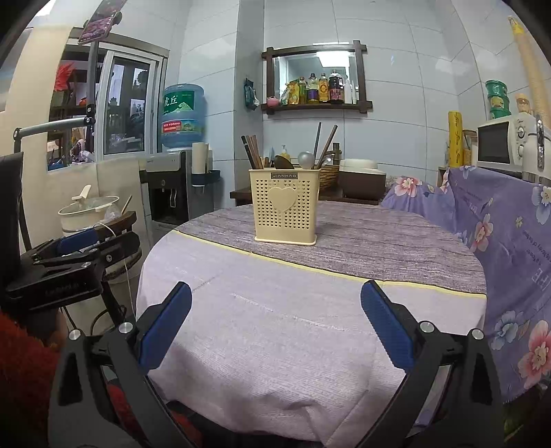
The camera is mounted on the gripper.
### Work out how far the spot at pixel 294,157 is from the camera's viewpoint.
approx. 1456 mm

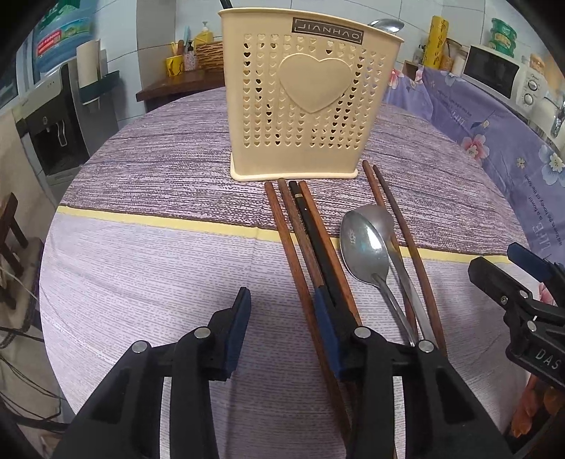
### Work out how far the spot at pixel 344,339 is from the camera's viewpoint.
approx. 74 mm

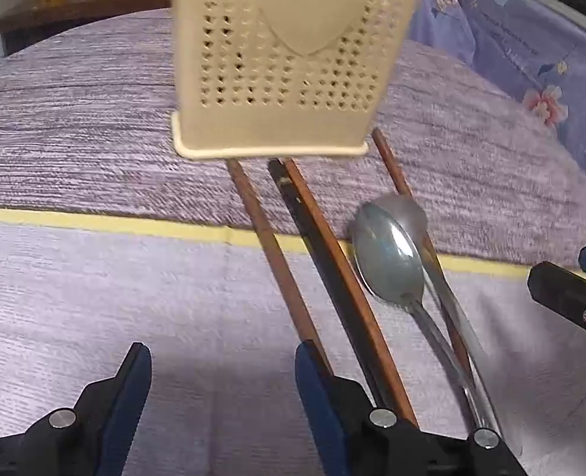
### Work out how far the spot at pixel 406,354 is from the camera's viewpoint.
approx. 150 mm

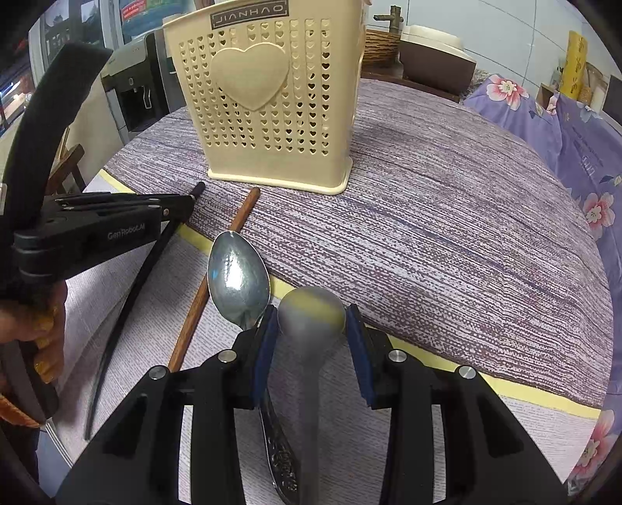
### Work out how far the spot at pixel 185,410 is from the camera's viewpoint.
approx. 93 mm

